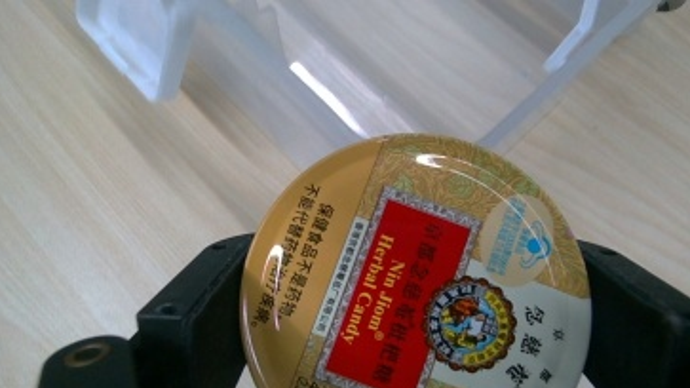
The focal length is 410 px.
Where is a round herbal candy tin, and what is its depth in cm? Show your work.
Pixel: (417, 309)
Opposite edges: (242, 294), (588, 294)
Size in the image = 588 - 242 = 346 px
Physical size ≈ 6.0 cm
Distance from the camera = focal length × physical size / size in the image = 410 × 6.0 / 346 = 7.1 cm
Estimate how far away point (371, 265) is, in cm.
7.2
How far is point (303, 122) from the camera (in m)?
0.249
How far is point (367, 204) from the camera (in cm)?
7.3
